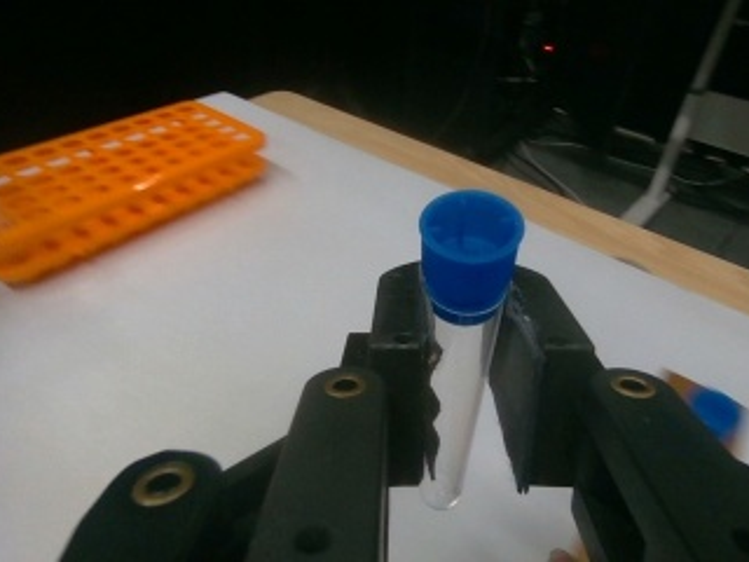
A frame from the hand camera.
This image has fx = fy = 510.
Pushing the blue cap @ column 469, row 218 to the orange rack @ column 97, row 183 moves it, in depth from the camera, farther
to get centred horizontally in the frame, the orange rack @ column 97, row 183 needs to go right.
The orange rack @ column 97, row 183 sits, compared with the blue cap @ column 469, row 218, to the left in the photo.
